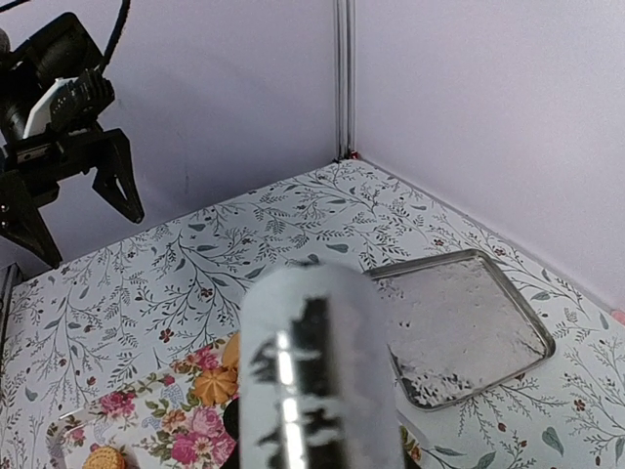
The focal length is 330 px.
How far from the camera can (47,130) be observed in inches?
7.95

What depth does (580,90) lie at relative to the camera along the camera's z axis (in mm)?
289

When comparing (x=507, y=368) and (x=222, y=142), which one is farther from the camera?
(x=222, y=142)

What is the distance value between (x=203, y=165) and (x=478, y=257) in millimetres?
487

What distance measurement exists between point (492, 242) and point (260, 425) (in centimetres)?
46.7

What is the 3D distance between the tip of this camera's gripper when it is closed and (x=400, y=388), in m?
0.22

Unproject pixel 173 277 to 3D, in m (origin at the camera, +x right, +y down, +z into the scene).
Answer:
(-0.187, 0.060, 0.414)

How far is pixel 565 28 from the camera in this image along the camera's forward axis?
10.62 inches

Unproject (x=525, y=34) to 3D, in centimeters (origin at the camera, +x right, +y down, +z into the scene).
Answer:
(27.6, -25.8, 31.9)

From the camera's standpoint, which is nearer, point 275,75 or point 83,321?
point 83,321

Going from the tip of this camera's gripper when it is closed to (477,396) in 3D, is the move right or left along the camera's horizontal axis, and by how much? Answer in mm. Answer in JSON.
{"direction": "right", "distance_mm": 153}

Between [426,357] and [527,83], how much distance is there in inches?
14.50

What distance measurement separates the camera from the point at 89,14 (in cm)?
34.3

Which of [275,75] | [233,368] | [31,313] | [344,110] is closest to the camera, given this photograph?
[233,368]

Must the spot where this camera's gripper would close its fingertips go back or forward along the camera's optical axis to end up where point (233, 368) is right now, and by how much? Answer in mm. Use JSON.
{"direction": "forward", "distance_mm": 198}

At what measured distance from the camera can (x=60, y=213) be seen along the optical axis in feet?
1.51

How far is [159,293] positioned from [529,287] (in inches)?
18.79

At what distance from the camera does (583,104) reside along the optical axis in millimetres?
294

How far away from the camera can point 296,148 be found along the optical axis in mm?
682

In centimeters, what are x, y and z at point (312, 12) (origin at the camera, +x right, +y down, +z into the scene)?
(-0.2, -42.2, 54.3)

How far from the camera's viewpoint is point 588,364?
0.860 feet

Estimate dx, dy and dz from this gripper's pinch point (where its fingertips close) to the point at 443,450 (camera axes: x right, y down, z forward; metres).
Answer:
(0.109, 0.132, 0.132)

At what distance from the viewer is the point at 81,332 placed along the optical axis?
1.092 feet

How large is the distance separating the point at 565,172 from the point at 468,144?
0.17 metres

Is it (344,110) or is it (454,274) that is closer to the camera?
(454,274)

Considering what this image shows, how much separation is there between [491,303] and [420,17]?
1.458 feet

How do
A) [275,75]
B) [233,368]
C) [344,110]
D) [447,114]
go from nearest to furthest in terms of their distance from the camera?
[233,368] < [447,114] < [275,75] < [344,110]
